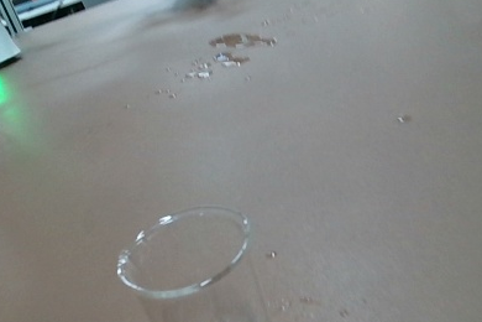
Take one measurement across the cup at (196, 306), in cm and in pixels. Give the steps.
Actual size ≈ 5.5 cm
Opposite edges: (148, 317), (259, 294)
Apparent size = √((259 - 148)² + (317 - 294)²) = 113 px
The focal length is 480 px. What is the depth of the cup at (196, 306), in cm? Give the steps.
Distance = focal length · actual size / apparent size = 480 · 5.5 / 113 = 23.4 cm
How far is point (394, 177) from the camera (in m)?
0.278
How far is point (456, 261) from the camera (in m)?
0.211
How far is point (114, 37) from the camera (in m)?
0.972
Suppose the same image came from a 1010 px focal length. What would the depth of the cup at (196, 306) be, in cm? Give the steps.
Distance = focal length · actual size / apparent size = 1010 · 5.5 / 113 = 49.2 cm
